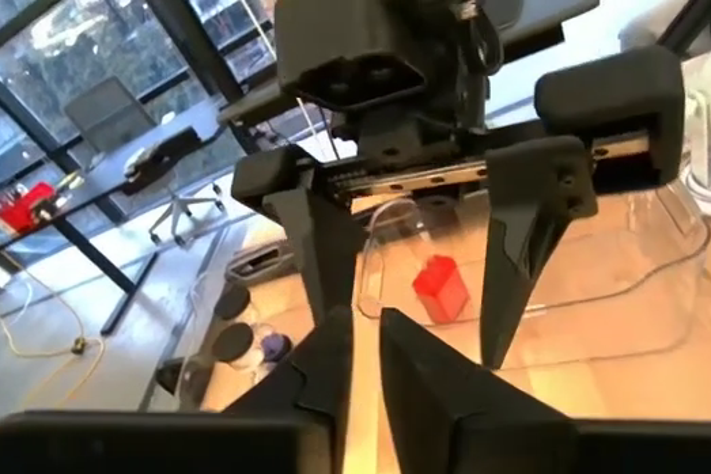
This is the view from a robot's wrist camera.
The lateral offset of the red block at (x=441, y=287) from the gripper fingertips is ten centimetres to the right.
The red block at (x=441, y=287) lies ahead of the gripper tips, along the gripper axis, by thirty centimetres.
